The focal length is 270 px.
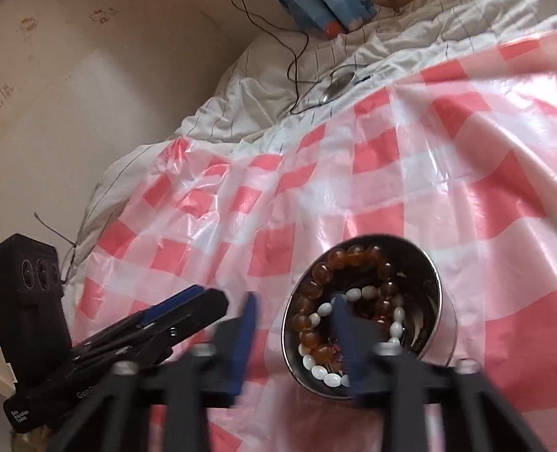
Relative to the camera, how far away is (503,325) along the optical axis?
3.74 inches

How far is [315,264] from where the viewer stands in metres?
0.174

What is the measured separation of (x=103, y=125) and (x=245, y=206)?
64.2 cm

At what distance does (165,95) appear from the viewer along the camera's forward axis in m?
0.794

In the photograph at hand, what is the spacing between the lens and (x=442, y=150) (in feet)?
0.656

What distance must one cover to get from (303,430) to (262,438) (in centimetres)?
4.1

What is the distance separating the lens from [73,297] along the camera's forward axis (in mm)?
371

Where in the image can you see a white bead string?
[324, 372]

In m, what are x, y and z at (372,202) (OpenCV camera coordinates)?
(0.085, -0.022, 0.231)

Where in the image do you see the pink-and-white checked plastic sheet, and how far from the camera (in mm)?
(487, 171), 151 mm

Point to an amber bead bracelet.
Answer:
(316, 278)

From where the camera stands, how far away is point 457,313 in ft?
0.406

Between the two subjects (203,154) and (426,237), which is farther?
(203,154)

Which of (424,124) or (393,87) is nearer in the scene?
(424,124)

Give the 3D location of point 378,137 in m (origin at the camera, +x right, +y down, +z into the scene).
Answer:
(0.113, -0.104, 0.278)

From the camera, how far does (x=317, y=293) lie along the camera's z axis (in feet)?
0.552

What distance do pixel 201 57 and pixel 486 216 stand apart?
1.111 m

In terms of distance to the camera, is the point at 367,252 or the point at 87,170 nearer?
the point at 367,252

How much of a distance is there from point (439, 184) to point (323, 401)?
18.8cm

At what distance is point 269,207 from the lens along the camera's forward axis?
0.333m
